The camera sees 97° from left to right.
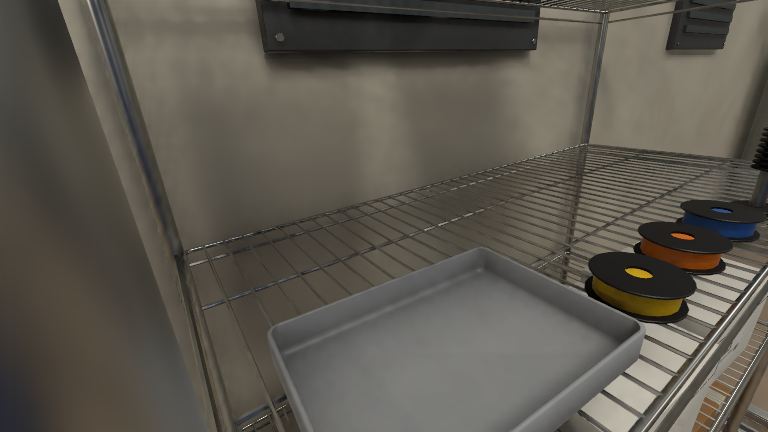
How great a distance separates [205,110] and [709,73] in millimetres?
2317

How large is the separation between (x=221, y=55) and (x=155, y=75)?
97mm

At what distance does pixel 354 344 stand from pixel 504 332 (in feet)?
0.456

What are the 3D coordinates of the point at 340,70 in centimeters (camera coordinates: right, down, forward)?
(-8.1, -27.3, 63.7)

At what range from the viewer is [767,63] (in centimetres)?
225.7

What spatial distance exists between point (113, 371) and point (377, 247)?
0.475 m

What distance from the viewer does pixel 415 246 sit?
0.877 m

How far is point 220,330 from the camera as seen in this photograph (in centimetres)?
64.6

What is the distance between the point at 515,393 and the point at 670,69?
1797 millimetres

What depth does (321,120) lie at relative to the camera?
64.3cm

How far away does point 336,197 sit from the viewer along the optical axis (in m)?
0.707

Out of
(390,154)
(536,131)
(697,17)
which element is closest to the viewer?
(390,154)

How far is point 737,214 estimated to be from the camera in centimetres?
46.5

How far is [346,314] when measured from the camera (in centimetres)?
33.0

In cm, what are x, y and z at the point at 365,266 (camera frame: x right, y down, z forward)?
(-4.4, 11.9, 80.2)

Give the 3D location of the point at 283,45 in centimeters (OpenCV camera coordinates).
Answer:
(-16.0, -27.2, 54.3)

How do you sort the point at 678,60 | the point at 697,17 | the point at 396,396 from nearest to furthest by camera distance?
1. the point at 396,396
2. the point at 697,17
3. the point at 678,60

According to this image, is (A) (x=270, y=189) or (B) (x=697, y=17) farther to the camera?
(B) (x=697, y=17)

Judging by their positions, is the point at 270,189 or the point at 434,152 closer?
the point at 270,189

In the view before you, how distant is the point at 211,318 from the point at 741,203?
92.1cm

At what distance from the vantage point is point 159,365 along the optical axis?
32mm

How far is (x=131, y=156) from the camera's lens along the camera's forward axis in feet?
1.630

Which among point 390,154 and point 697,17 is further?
point 697,17
